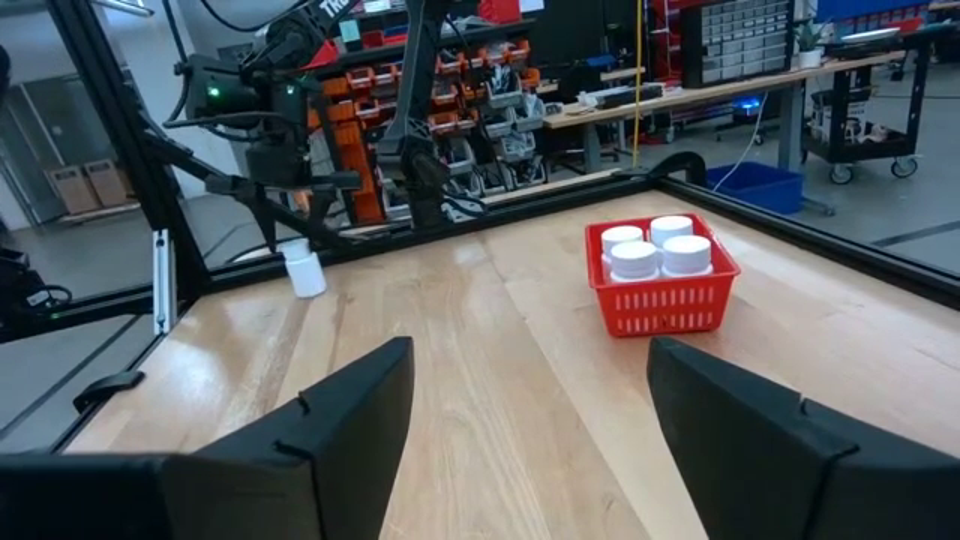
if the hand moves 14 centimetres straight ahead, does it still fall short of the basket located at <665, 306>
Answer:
Yes
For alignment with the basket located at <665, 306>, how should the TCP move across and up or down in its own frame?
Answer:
13.8 centimetres right, 10.8 centimetres down
